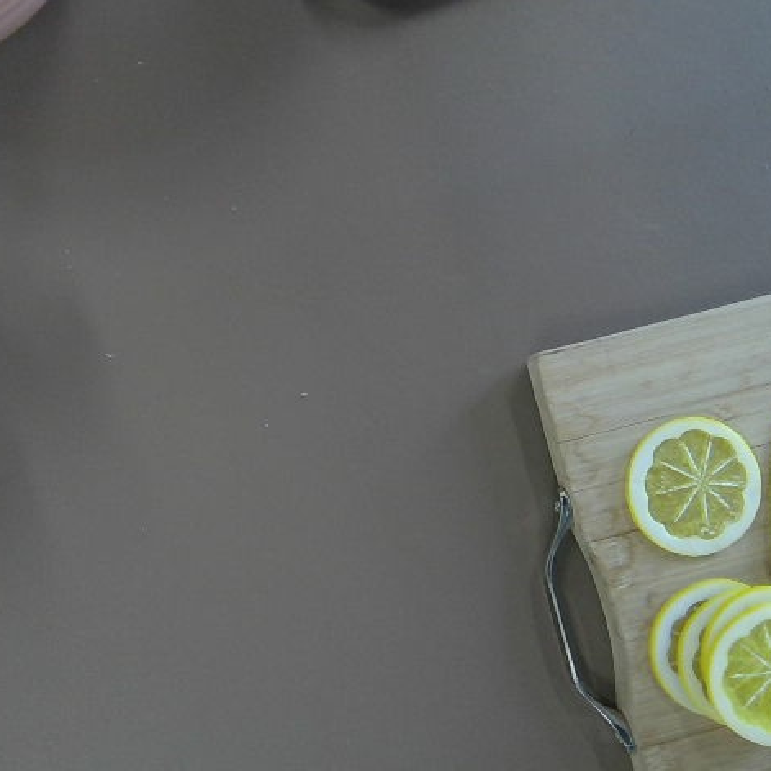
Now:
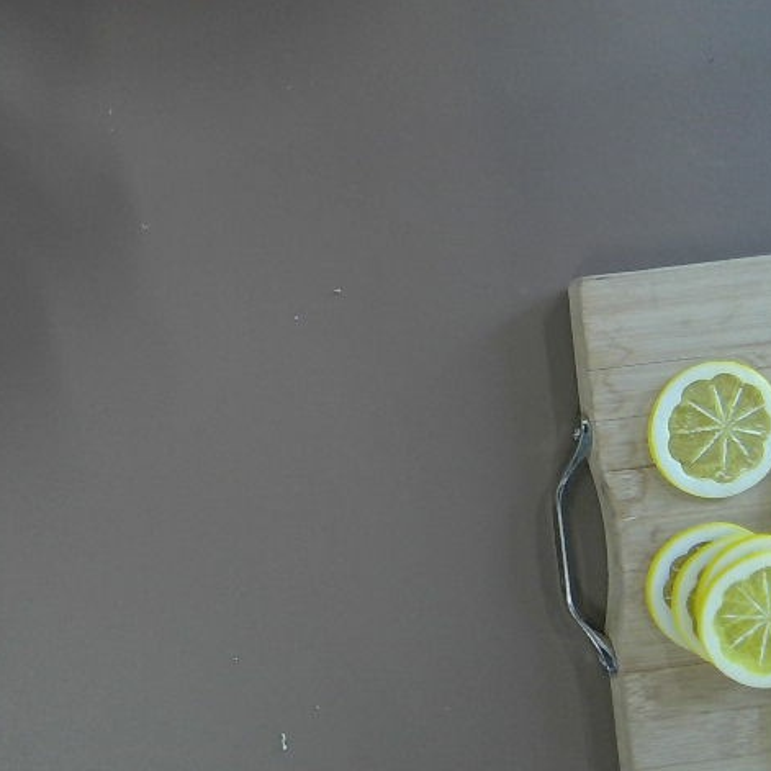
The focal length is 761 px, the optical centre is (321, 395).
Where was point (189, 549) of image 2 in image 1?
[185, 671]
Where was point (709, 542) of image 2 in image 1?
[705, 601]
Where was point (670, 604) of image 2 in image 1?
[676, 670]
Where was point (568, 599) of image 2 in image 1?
[575, 677]
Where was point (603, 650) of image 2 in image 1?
[617, 727]
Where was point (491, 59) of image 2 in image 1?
[422, 159]
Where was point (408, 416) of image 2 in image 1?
[388, 509]
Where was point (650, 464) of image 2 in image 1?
[634, 528]
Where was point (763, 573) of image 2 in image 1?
[764, 627]
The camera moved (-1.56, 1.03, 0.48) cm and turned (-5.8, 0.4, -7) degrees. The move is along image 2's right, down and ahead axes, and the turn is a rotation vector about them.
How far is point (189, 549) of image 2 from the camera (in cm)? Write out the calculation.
In image 1: (185, 671)
Lens distortion: small
With the camera's turn undone = (185, 671) rotated by (5.8, -0.4, 7) degrees = (157, 569)
Parallax in x = 157 - 189 = -32 px
Pixels from centre = 157 - 321 = -164 px
Depth = (focal length * move right - pixels from centre * move ahead) / parallax = (761 * (-1.56) - (-164) * 0.48) / (-32) = (-1187.16 - (-78.72)) / (-32) = -1108.44 / (-32) = 34.6 cm
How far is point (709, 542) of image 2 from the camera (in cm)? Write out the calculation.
In image 1: (705, 601)
Lens distortion: small
With the camera's turn undone = (705, 601) rotated by (5.8, -0.4, 7) degrees = (667, 563)
Parallax in x = 667 - 709 = -42 px
Pixels from centre = 667 - 321 = 346 px
Depth = (focal length * move right - pixels from centre * move ahead) / parallax = (761 * (-1.56) - 346 * 0.48) / (-42) = (-1187.16 - 166.08) / (-42) = -1353.24 / (-42) = 32.2 cm
